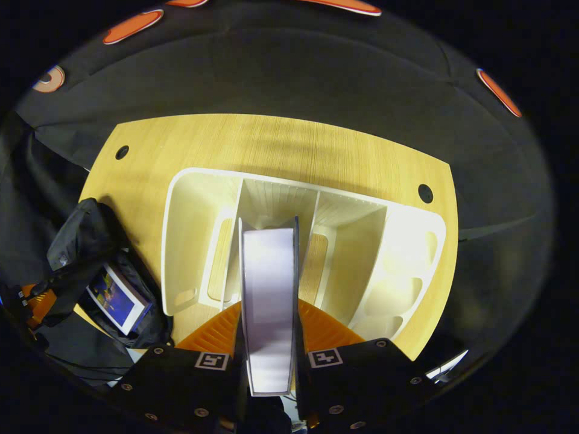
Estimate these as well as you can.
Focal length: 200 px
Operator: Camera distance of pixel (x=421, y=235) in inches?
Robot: about 8.1 in
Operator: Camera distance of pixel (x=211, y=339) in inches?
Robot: about 3.1 in
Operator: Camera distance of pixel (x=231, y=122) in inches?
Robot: about 16.1 in
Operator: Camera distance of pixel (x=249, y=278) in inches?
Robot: about 4.4 in
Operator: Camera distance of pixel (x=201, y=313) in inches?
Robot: about 12.5 in
